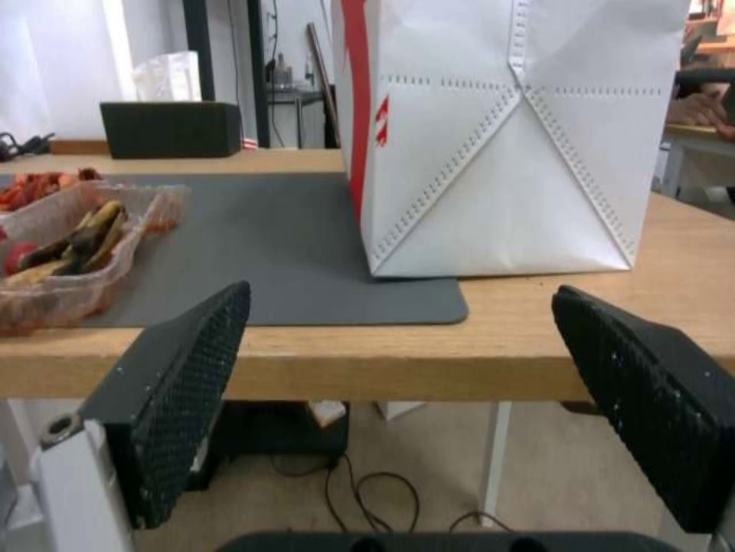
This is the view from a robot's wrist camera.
1. Can you tell how far point 604,41 is from the camera (cm)?
around 23.3 cm
2. Depth reading at point 653,348 (cm)?
around 8.6 cm
3. Report the point-to-point distance between point 271,464 and point 604,41. [cm]
around 118.0 cm
4. What's the length of the vector from point 395,30 to point 599,165 (cm)?
around 15.4 cm
5. Camera-to-point 271,464 range (cm)?
around 116.3 cm
6. Which has more distance from the camera: point 395,30 or point 599,165?
point 599,165
7. How far into the scene is point 169,149, counting from the camera (cm)?
around 69.4 cm
